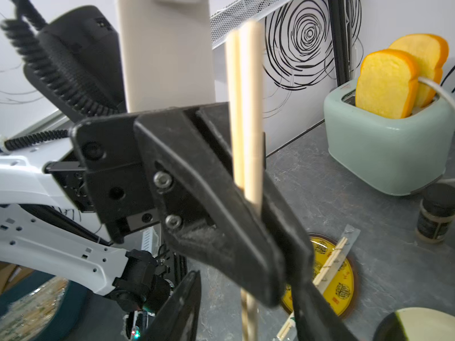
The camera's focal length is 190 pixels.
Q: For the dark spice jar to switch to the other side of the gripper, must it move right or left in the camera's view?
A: Left.
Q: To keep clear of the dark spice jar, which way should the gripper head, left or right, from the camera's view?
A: Left.
